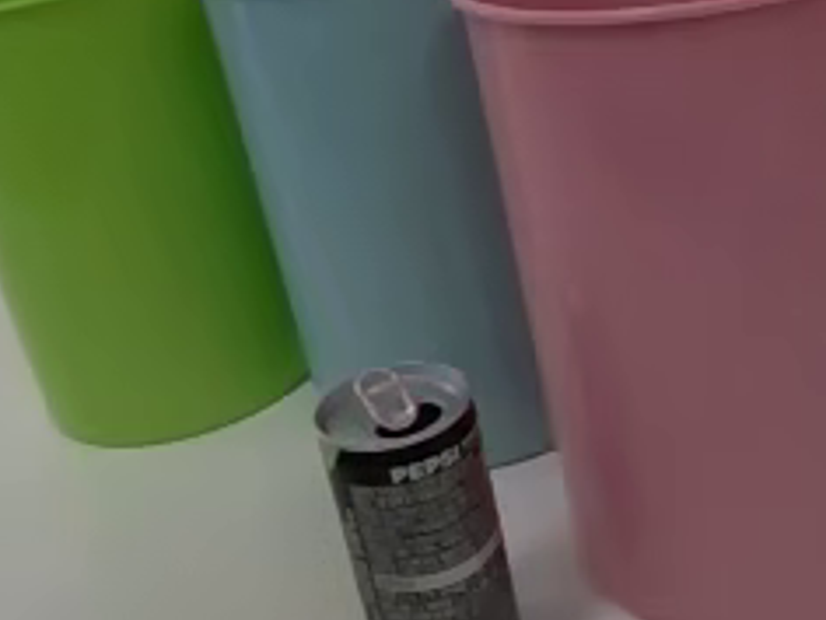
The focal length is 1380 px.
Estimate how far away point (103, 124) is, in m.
0.610
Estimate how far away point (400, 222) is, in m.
0.554
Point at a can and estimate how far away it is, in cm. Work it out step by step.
Position in the image: (425, 530)
Edges: (348, 548), (497, 511)
Size in pixels = sqrt((497 - 348)^2 + (548 - 511)^2) = 154 px
Actual size: about 5.0 cm
Depth = focal length * actual size / size in pixels = 1380 * 5.0 / 154 = 44.8 cm
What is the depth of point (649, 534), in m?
0.467
